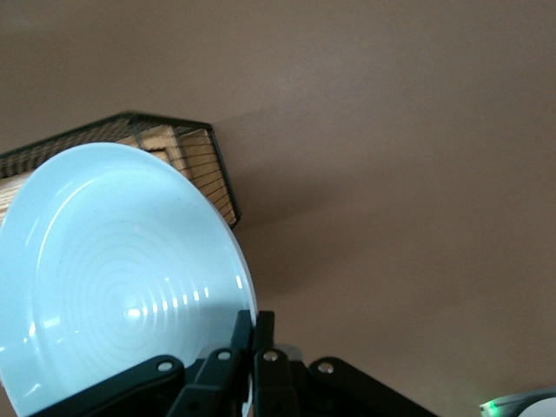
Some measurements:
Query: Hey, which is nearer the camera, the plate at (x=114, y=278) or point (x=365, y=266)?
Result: the plate at (x=114, y=278)
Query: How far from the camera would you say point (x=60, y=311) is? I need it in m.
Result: approx. 0.220 metres
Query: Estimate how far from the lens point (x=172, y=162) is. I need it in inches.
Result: approx. 14.8 inches
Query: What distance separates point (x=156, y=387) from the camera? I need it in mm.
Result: approx. 102 millimetres
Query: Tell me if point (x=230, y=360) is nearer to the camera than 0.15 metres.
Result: yep
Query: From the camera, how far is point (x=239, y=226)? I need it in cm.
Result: approx. 55.2 centimetres
